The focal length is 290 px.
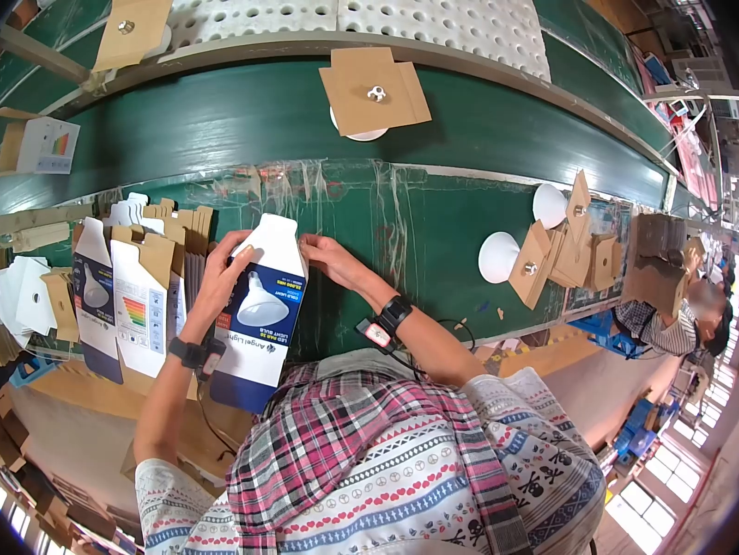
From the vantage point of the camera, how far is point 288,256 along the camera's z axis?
1.297 ft

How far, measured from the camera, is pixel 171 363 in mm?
303

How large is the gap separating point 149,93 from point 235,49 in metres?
0.209

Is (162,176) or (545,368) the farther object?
(545,368)

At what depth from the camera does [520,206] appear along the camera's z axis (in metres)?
0.595

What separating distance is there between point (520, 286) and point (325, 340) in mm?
409

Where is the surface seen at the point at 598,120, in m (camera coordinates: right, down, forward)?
(0.714, -0.469, 0.556)

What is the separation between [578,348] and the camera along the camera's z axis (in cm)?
187.9

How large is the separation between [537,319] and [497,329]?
155mm

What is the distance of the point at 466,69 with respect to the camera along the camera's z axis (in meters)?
0.430

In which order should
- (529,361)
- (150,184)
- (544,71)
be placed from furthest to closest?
1. (529,361)
2. (544,71)
3. (150,184)

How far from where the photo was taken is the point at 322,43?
366mm

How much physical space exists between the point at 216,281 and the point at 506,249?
0.566 meters

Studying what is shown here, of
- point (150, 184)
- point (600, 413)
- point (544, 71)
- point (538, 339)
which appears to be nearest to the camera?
point (150, 184)

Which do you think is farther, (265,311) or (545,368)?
(545,368)

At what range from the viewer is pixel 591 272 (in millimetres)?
677

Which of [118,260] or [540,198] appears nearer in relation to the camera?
[118,260]

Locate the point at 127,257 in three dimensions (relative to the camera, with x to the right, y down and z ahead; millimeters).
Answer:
(-387, -28, 333)

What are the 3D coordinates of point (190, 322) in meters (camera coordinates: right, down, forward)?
(-0.246, 0.065, 0.335)

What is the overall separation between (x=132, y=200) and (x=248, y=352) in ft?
1.221

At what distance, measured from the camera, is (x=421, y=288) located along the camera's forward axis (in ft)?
1.937

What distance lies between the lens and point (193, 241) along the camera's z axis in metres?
0.441

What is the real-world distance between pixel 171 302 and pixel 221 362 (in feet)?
0.442
